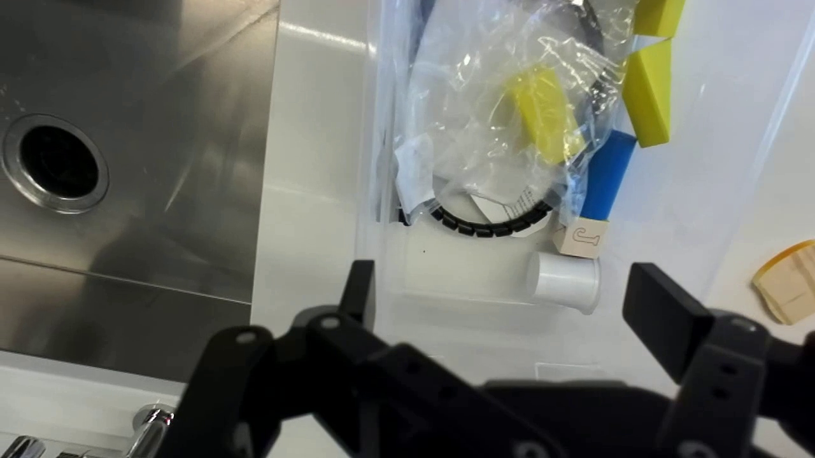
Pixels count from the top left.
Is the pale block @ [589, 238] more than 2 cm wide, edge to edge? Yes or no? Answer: Yes
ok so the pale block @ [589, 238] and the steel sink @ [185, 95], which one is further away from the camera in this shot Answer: The steel sink
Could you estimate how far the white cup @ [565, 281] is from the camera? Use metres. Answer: 0.345 m
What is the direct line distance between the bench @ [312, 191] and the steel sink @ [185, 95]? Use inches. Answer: 9.7 in
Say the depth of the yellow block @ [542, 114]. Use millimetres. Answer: 301 mm
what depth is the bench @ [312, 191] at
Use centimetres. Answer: 36.5 cm
